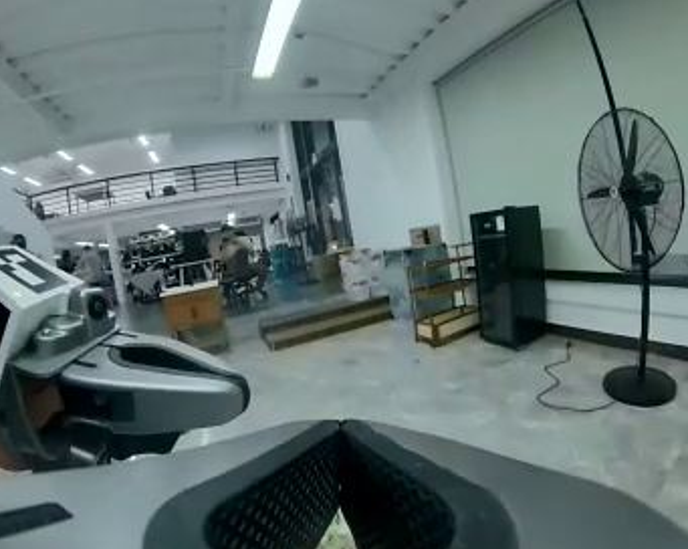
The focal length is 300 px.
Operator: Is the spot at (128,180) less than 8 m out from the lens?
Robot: Yes
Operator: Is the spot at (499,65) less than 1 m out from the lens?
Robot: No
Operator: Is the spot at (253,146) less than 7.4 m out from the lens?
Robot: Yes
